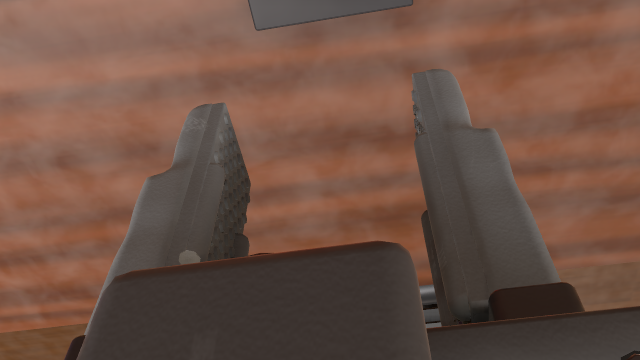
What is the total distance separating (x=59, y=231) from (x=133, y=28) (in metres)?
0.220

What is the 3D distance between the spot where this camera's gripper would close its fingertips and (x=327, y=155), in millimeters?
316

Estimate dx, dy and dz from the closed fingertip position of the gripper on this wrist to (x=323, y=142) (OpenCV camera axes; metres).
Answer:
(0.001, -0.017, 0.308)

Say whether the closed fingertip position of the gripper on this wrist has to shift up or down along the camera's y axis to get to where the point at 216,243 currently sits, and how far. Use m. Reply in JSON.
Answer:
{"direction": "down", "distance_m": 0.027}

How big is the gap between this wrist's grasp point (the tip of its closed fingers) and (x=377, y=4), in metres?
0.224

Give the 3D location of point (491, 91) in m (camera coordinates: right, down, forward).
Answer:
(0.128, -0.066, 0.437)

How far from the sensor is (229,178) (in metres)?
0.145

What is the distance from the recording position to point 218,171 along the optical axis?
0.423 feet

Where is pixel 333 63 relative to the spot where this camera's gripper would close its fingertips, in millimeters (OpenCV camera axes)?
(8, -71, 265)

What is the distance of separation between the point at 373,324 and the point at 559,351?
0.031 m

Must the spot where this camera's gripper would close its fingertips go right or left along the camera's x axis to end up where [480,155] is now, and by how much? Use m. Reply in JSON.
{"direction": "right", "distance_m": 0.030}

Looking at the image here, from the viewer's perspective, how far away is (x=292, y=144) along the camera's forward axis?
467 mm

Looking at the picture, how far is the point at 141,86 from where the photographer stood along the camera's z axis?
0.435m

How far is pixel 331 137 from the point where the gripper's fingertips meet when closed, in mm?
306

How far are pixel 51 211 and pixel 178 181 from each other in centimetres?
43.9

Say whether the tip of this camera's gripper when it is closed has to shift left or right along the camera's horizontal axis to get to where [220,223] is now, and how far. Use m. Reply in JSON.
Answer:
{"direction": "left", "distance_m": 0.024}

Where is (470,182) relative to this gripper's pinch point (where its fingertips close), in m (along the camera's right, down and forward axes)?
(0.026, 0.014, -0.049)

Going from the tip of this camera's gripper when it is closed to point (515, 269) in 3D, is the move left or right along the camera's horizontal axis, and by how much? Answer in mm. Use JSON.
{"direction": "right", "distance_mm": 29}

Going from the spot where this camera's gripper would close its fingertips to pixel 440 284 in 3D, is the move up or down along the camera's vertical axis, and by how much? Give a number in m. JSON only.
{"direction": "down", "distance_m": 0.035}

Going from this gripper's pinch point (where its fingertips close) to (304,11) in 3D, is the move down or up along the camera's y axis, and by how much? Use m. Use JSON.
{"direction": "up", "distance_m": 0.091}
